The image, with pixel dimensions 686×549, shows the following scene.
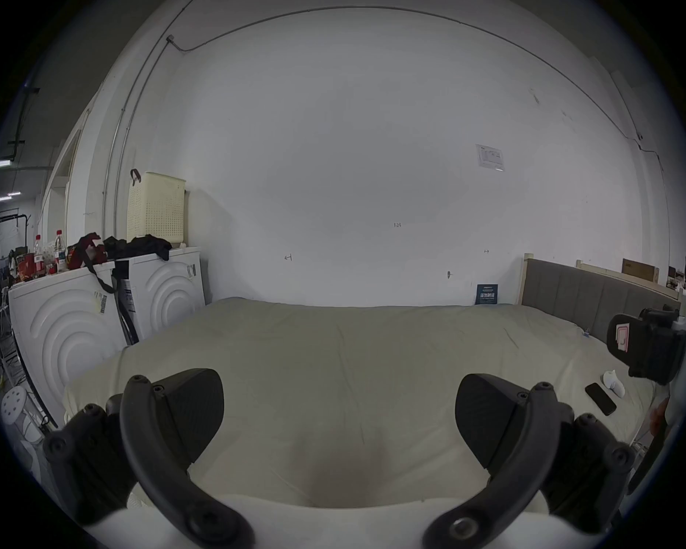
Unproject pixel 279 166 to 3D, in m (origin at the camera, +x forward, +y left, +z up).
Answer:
(1.134, 0.392, 0.667)

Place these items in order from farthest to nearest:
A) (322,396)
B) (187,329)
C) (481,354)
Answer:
(187,329) > (481,354) > (322,396)

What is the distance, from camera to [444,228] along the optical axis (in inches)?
44.55

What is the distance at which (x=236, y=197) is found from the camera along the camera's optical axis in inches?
46.69

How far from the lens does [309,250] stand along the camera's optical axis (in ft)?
3.963

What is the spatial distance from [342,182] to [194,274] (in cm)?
106.4

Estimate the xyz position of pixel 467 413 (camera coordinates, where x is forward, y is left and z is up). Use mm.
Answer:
(66, -54, -60)

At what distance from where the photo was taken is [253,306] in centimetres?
108.1

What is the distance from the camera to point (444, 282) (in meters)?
1.184

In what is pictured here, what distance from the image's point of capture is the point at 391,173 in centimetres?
110.1

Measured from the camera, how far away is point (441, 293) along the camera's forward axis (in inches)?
47.11

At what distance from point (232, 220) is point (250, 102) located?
0.894 m

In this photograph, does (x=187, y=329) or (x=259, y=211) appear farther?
(x=259, y=211)

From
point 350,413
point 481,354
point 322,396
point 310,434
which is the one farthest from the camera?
point 481,354

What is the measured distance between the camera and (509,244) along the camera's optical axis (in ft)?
3.625

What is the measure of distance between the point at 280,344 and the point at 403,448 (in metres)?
0.533

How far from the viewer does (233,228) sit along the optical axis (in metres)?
1.221

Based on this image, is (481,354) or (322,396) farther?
(481,354)

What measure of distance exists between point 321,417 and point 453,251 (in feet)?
3.747

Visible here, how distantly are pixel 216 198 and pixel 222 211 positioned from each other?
0.109 m

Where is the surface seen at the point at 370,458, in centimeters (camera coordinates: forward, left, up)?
(28.0, -5.1, -33.5)

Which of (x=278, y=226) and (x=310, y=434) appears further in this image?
(x=278, y=226)

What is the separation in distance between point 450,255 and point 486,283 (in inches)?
13.44
